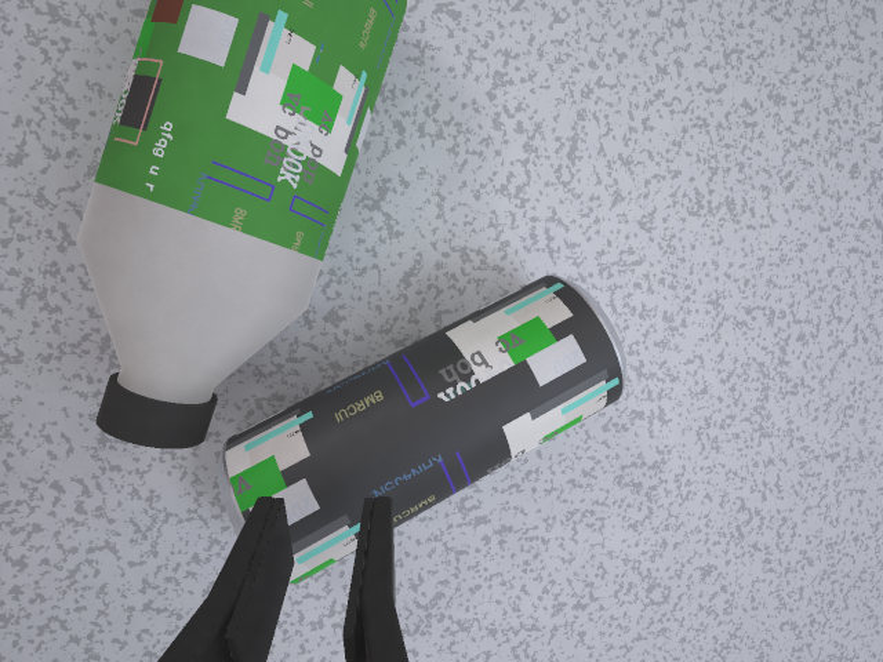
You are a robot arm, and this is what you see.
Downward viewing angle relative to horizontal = 74 degrees
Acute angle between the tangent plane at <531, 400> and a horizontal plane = 2 degrees
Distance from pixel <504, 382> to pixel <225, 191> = 10 centimeters
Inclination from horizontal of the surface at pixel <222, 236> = 12 degrees
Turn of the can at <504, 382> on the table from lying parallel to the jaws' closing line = 26 degrees
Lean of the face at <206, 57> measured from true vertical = 73 degrees
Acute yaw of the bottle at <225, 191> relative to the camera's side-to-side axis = 70 degrees
